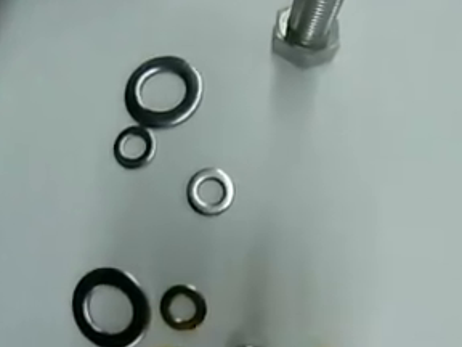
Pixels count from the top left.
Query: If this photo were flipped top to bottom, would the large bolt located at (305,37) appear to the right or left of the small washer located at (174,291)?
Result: right
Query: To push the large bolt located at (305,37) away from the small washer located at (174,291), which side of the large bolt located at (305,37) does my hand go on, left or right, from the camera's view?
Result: left
